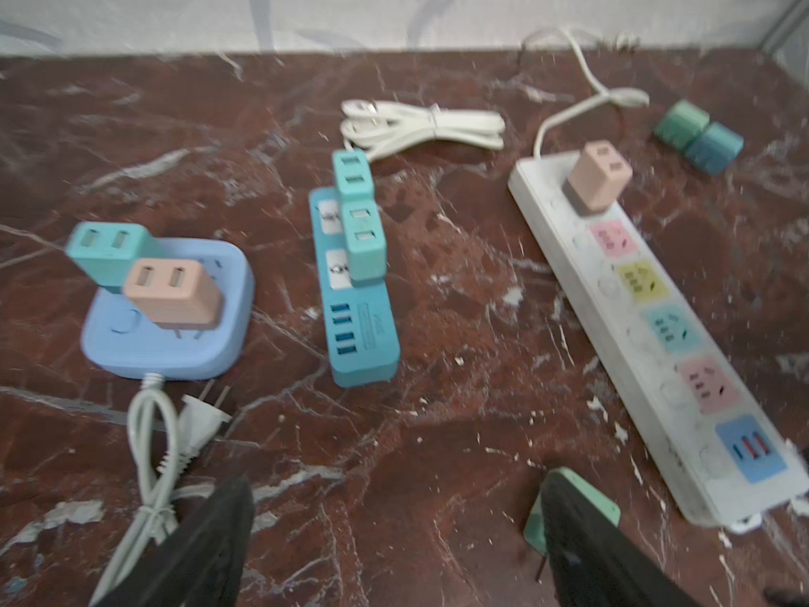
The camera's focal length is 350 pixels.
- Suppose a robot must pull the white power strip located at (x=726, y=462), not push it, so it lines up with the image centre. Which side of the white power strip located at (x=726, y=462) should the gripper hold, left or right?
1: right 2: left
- 2: left
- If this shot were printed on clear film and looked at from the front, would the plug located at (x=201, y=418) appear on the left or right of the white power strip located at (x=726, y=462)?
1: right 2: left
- 2: left
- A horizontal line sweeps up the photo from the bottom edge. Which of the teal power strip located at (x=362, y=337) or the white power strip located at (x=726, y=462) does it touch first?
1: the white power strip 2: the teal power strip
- 1: the white power strip
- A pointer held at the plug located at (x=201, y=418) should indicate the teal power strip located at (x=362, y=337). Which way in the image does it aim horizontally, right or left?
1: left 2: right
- 2: right
